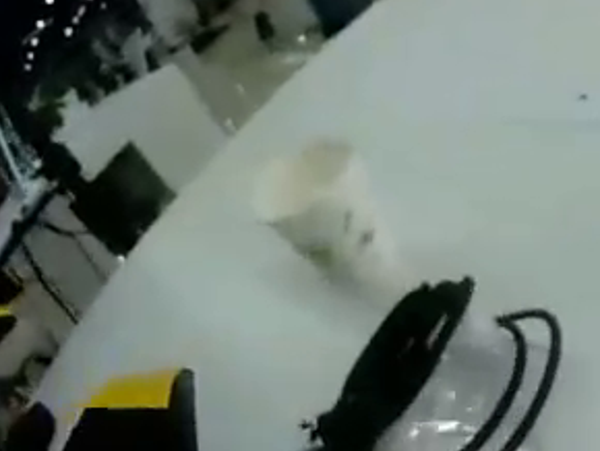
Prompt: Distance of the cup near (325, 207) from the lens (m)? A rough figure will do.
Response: The camera is 0.24 m from the cup near (325, 207).

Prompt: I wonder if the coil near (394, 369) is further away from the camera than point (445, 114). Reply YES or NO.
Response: NO

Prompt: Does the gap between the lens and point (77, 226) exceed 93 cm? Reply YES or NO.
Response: YES

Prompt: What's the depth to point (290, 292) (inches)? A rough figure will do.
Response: I'd say 13 in.

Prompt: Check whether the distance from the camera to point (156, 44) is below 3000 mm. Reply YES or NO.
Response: NO

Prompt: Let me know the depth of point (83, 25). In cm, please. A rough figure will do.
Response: Looks like 448 cm.

